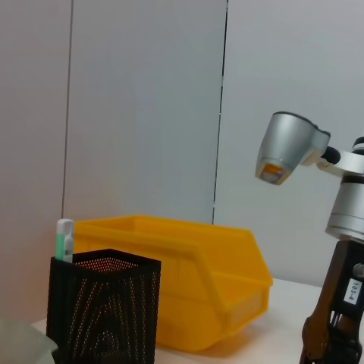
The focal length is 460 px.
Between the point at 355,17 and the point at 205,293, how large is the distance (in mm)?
580

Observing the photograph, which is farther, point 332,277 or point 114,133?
point 114,133

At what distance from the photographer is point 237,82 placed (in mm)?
891

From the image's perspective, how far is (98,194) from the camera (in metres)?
0.63

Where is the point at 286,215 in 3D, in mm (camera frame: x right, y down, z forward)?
(193, 63, 850)

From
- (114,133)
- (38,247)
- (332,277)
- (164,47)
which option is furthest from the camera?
(164,47)

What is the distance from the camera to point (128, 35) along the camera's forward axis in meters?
0.66

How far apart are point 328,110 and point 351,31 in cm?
13.8

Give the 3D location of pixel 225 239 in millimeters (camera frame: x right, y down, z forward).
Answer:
(56, 75, 592)

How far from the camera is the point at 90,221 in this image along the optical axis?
1.930 feet

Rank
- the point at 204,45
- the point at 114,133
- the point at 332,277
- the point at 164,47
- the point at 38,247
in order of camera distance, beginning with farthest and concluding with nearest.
the point at 204,45
the point at 164,47
the point at 114,133
the point at 38,247
the point at 332,277

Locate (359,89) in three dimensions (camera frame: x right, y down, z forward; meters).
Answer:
(0.305, -0.158, 0.788)

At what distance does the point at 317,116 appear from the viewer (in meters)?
0.82

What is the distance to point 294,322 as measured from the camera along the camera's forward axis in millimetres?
608

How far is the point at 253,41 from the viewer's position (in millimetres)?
875

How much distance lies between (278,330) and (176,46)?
1.534ft

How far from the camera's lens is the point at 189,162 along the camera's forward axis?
2.716 feet

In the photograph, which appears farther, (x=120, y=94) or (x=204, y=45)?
(x=204, y=45)

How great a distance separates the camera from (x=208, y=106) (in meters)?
0.87

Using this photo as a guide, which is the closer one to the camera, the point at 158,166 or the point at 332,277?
the point at 332,277

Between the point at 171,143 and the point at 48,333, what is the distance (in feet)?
1.39

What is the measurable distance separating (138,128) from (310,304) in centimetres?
37.2

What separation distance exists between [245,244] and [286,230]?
0.973 ft
